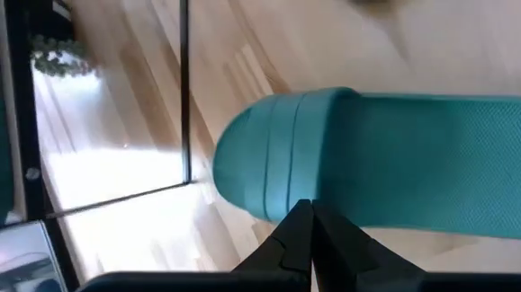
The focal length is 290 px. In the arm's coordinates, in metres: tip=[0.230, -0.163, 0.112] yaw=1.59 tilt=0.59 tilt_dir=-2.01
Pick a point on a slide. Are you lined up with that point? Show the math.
Slide: at (405, 162)
Going straight down, the gripper lands at: (370, 186)
Error right in the picture ≈ 0.018 m
Error up in the picture ≈ 0.015 m
Picture right, in the arm's axes = (cos(yaw), sin(yaw)) = (cos(1.59), sin(1.59)) = (-0.019, 1.000)
Picture up, in the arm's axes = (-sin(yaw), cos(yaw)) = (-1.000, -0.019)
Move = error right × picture right + error up × picture up = 0.018 × (-0.019, 1.000) + 0.015 × (-1.000, -0.019) = (-0.015, 0.018) m
Target = tip + move = (0.230, -0.163) + (-0.015, 0.018) = (0.215, -0.145) m
Length of the move = √((-0.015)² + 0.018²) = 0.023 m
Lined up (within 0.02 m)? 0.023 ≥ 0.02, so no
